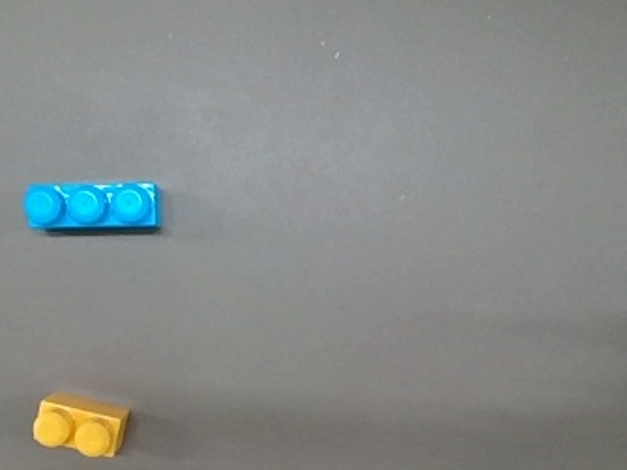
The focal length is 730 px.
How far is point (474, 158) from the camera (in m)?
0.559
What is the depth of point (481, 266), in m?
0.567
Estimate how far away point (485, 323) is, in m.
0.572
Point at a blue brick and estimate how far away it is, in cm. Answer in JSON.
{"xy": [79, 205], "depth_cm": 52.1}
